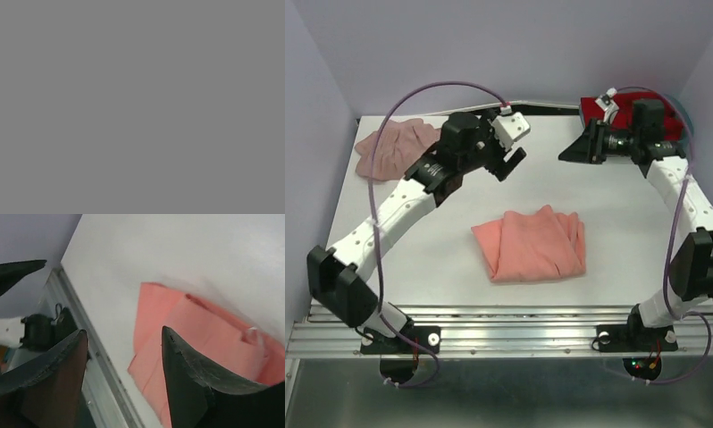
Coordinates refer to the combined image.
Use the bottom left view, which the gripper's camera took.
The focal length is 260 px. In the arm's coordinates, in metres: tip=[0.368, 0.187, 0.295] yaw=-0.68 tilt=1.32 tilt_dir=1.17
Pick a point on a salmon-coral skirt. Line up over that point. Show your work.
Salmon-coral skirt: at (205, 330)
Going straight down, the gripper lands at: (283, 358)
Gap right in the image ≈ -0.090 m
Gap up in the image ≈ 0.047 m
Image right, in the arm's axes = (cos(yaw), sin(yaw)) = (cos(-0.68), sin(-0.68)) = (0.778, -0.629)
Image up, in the arm's axes = (-sin(yaw), cos(yaw)) = (0.629, 0.778)
Move = gap right × image right + gap up × image up = -0.090 × (0.778, -0.629) + 0.047 × (0.629, 0.778) = (-0.040, 0.093) m
Goal = tip + move = (0.368, 0.187) + (-0.040, 0.093) = (0.328, 0.280) m
Length of the move = √((-0.040)² + 0.093²) = 0.101 m
Lined up before moving (within 0.02 m)? 0.101 ≥ 0.02, so no
